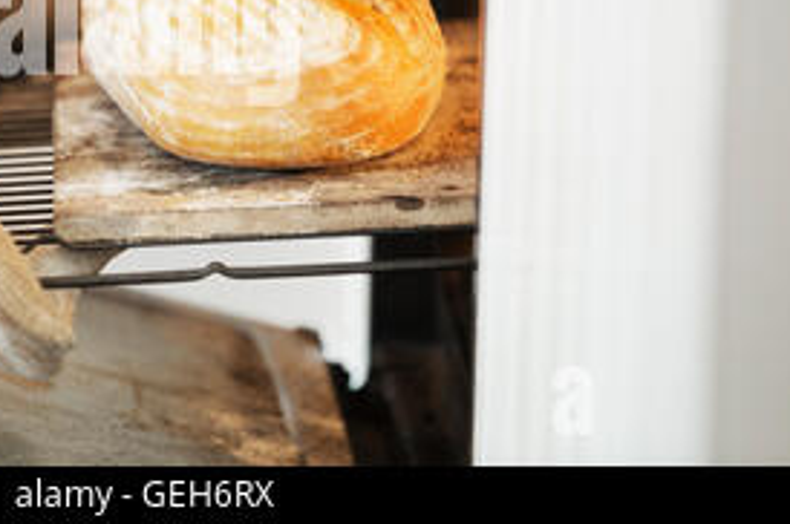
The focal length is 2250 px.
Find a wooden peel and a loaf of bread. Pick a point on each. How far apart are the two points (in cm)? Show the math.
Wooden peel: pixel (260, 200), depth: about 138.1 cm
Loaf of bread: pixel (263, 33), depth: about 137.2 cm
Gap in the image plane: about 10.3 cm
Depth gap = 138.1 - 137.2 = 0.9 cm
Straight-line distance = sqrt(gap in the image plane^2 + depth gap^2) = sqrt(10.3^2 + 0.9^2) = 10.3 cm
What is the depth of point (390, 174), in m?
1.402
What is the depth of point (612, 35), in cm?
111.4
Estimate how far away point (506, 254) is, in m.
1.178
